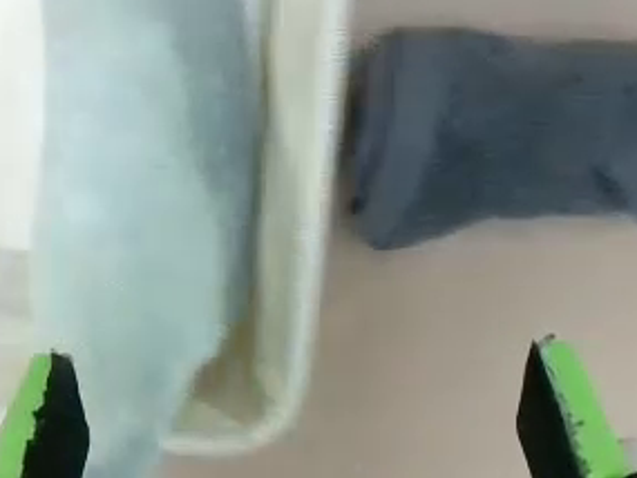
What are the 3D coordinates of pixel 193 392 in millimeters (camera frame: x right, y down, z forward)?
(-47, 59, 304)

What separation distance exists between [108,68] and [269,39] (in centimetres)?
9.9

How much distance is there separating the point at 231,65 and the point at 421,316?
16.8 cm

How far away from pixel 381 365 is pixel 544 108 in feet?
0.561

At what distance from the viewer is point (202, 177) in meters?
0.288

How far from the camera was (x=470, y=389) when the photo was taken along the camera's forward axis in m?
0.429

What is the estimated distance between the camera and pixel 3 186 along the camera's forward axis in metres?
0.375

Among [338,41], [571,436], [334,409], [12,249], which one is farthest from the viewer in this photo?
[334,409]

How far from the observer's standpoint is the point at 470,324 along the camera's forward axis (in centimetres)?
41.8

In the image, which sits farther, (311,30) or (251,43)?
(251,43)

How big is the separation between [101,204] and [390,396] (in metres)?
0.224

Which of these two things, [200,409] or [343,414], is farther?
[343,414]

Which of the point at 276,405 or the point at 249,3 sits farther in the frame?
the point at 249,3

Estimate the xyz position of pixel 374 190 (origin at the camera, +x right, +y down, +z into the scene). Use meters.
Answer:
(0.023, -0.019, 0.325)

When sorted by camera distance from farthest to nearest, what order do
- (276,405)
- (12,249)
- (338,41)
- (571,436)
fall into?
(12,249) → (276,405) → (338,41) → (571,436)

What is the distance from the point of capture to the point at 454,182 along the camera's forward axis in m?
0.321

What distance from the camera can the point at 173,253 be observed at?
10.49 inches

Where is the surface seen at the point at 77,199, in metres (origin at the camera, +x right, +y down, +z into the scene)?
(-0.078, -0.012, 0.255)

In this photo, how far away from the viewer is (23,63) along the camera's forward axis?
35.7cm

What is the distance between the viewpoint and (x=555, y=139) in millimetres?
314

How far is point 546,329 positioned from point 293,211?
21.2 cm

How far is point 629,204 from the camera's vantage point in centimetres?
33.8

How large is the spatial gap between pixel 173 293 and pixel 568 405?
6.64 inches
